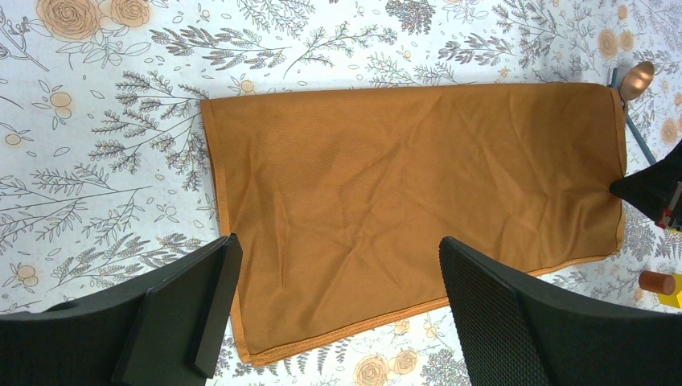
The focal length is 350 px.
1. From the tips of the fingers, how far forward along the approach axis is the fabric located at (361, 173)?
6in
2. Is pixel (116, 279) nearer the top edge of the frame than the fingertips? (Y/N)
N
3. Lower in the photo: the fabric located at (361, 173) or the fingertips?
the fingertips
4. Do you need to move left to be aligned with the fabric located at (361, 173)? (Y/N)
N
